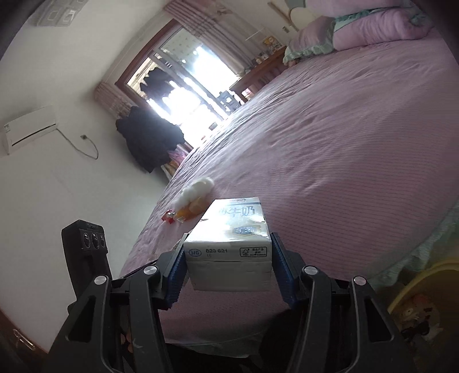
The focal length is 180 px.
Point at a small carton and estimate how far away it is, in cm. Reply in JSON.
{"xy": [227, 249], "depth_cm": 9.7}
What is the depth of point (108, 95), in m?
2.10
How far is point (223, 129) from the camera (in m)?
1.11
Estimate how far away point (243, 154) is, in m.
0.48
